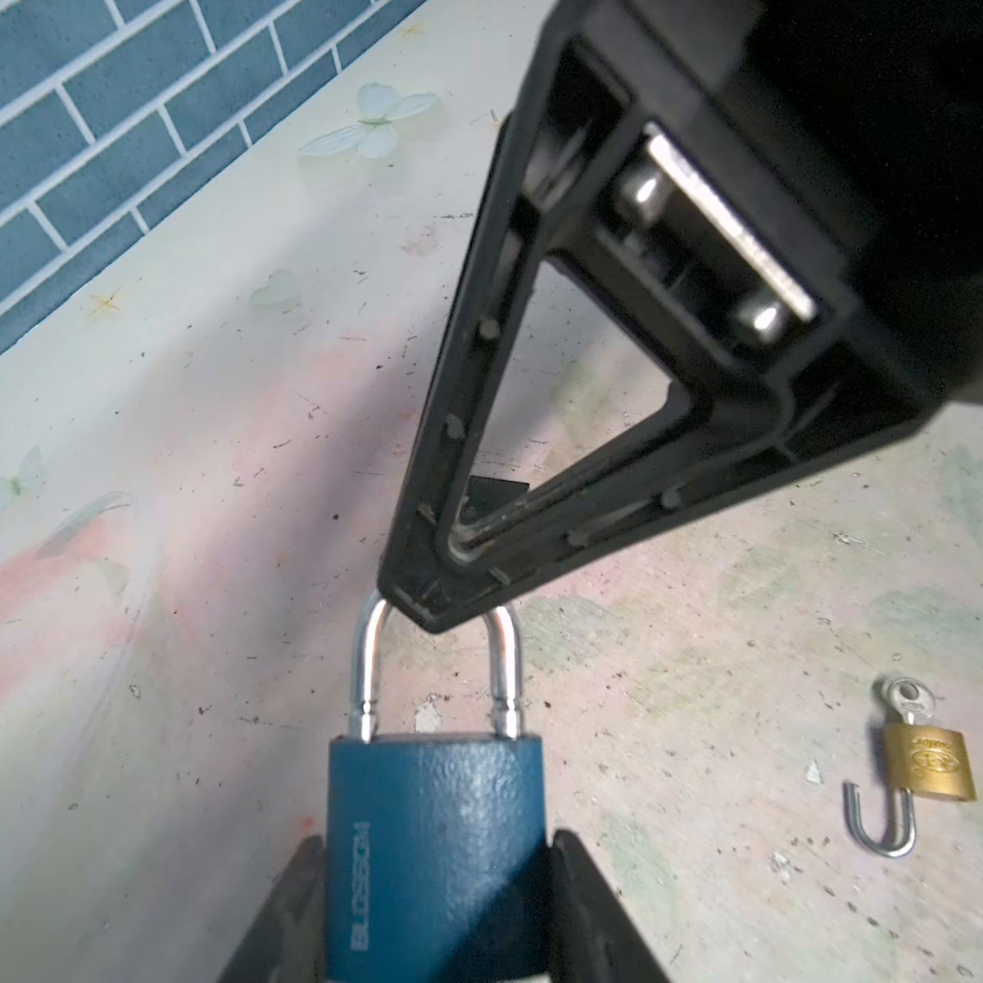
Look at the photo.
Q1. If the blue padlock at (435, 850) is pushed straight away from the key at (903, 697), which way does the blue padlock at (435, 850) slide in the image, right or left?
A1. left

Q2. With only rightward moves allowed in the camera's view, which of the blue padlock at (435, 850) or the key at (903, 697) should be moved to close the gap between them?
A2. the blue padlock

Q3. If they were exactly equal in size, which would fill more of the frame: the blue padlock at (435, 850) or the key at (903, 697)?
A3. the blue padlock

